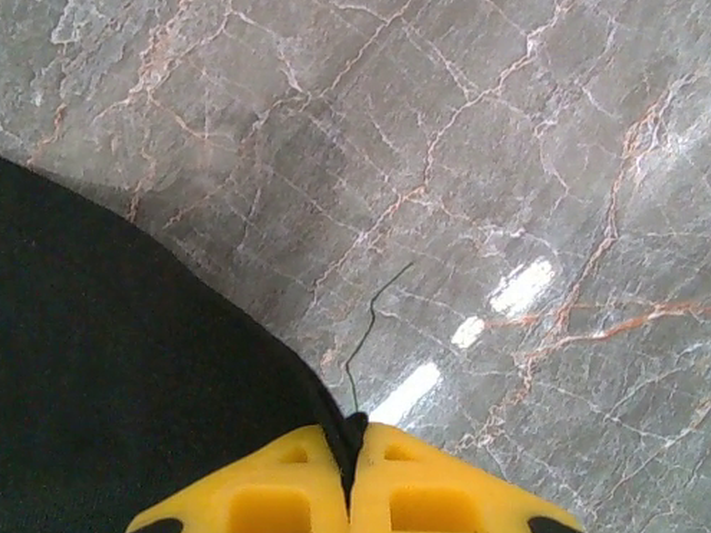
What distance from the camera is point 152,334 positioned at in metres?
0.152

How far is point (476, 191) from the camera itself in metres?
0.152

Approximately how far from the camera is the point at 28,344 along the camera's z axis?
147 millimetres

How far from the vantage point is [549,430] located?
17.1 cm

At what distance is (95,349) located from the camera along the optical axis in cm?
15.0

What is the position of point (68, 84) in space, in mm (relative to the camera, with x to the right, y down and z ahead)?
(-70, -45, 135)

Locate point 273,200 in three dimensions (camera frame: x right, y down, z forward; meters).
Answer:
(-0.021, -0.017, 0.147)

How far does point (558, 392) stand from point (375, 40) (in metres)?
0.113

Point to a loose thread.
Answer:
(372, 319)

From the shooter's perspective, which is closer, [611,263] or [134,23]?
[134,23]

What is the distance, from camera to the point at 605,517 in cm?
18.1

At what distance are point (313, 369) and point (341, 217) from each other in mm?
44

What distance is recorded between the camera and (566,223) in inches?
6.17

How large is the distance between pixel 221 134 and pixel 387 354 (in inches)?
2.94

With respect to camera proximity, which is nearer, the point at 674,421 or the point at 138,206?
the point at 138,206

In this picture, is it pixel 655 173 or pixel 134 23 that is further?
pixel 655 173

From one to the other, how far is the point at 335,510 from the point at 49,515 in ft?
0.424

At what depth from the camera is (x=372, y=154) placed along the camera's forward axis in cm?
14.7
